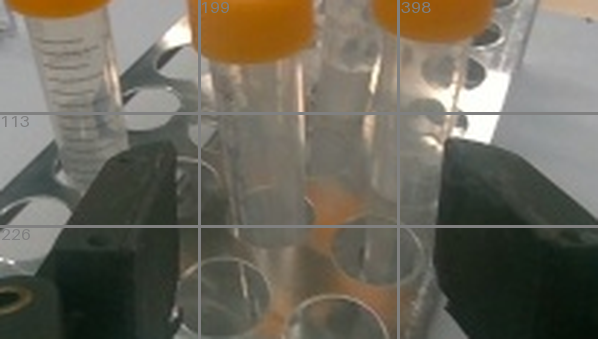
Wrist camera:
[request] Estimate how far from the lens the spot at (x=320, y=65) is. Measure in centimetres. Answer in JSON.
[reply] {"estimate_cm": 15.7}
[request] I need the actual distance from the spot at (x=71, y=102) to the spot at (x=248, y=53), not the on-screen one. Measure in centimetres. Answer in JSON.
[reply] {"estimate_cm": 5.0}
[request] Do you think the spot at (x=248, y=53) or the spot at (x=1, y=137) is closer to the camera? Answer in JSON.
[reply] {"estimate": "spot at (x=248, y=53)"}
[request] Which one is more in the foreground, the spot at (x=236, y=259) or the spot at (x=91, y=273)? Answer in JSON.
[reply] {"estimate": "spot at (x=91, y=273)"}
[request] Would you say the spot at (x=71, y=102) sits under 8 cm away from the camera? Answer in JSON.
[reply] {"estimate": false}
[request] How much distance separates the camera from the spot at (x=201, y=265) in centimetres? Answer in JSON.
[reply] {"estimate_cm": 12.8}
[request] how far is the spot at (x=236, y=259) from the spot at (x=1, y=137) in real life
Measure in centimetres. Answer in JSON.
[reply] {"estimate_cm": 18.4}
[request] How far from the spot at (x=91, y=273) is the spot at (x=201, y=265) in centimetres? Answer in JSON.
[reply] {"estimate_cm": 5.5}
